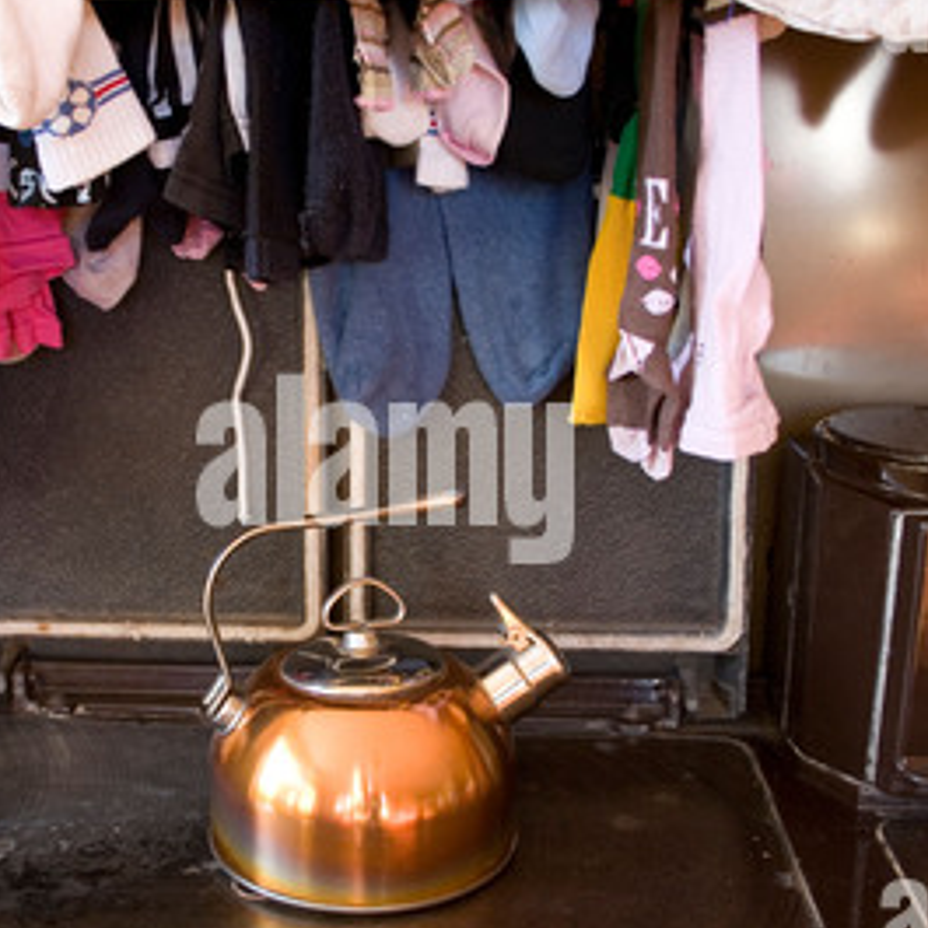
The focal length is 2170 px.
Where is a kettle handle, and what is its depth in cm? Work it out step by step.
Location: (309, 523)
Edge pixels: (204, 712), (449, 492)
Size in the image = √((449 − 204)² + (712 − 492)²) = 329 px
Real size ≈ 21.6 cm
Depth = focal length × real size / size in the image = 2170 × 21.6 / 329 = 142.5 cm
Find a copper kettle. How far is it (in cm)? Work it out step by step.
Location: (369, 754)
Edge pixels: (257, 891), (495, 597)
Size in the image = √((495 − 257)² + (891 − 597)²) = 378 px
Real size ≈ 23.8 cm
Depth = focal length × real size / size in the image = 2170 × 23.8 / 378 = 136.6 cm
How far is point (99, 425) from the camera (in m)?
1.655
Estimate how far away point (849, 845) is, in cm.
146.1
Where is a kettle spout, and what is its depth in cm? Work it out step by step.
Location: (520, 667)
Edge pixels: (520, 618), (520, 716)
Size in the image = 716 − 618 = 98 px
Real size ≈ 6.5 cm
Depth = focal length × real size / size in the image = 2170 × 6.5 / 98 = 143.9 cm
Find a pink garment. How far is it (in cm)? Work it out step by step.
Location: (730, 257)
Edge pixels: (726, 460), (733, 19)
Size in the image = √((733 − 726)² + (460 − 19)²) = 441 px
Real size ≈ 28.6 cm
Depth = focal length × real size / size in the image = 2170 × 28.6 / 441 = 140.7 cm
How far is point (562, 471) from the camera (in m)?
1.639
